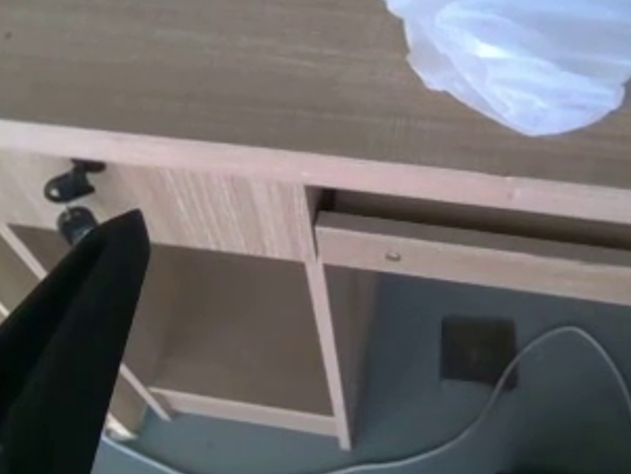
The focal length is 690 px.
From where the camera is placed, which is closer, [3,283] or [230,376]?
[3,283]

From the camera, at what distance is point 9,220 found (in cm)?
53.8

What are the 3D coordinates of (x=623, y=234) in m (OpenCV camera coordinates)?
(0.205, -0.001, 0.451)

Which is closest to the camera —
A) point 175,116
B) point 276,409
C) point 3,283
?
point 175,116

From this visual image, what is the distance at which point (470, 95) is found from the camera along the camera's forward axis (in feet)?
1.19

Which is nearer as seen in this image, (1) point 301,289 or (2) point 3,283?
(2) point 3,283

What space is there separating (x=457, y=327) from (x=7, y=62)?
0.79 metres

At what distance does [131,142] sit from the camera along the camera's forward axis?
1.298 ft

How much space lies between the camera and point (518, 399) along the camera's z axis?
38.96 inches

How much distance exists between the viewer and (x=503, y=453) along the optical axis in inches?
37.39

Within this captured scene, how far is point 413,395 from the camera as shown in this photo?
100.6 centimetres

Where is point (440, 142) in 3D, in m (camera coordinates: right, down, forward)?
(0.068, -0.051, 0.377)

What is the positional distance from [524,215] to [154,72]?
0.25 meters

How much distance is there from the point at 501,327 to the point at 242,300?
15.75 inches

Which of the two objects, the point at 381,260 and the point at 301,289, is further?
the point at 301,289

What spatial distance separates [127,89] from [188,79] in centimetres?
3.6

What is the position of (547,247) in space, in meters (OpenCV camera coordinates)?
(0.156, 0.008, 0.457)

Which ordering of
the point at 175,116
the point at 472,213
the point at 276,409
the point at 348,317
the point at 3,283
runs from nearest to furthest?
the point at 175,116 → the point at 472,213 → the point at 3,283 → the point at 348,317 → the point at 276,409

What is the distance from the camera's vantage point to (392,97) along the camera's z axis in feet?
1.30

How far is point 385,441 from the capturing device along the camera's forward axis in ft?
3.19

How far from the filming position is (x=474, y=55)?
0.34 meters

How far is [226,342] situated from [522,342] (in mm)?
448

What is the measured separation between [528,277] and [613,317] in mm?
669
